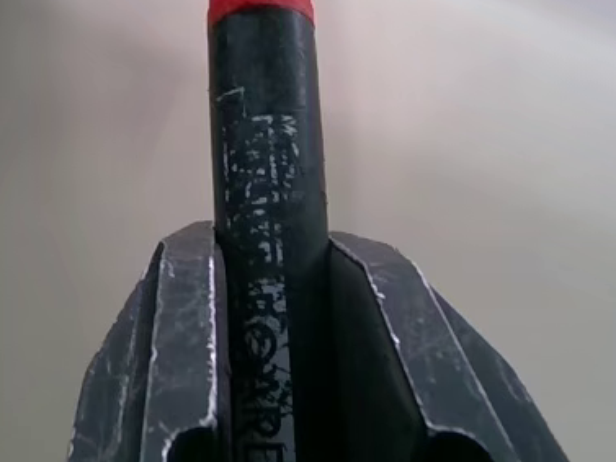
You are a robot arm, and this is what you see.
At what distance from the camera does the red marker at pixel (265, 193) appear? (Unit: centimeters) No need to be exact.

9 cm

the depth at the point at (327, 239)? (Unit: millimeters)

88 mm

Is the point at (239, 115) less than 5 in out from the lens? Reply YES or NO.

YES

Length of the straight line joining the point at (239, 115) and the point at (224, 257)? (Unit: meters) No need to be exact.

0.02 m

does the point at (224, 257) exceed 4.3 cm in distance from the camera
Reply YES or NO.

YES

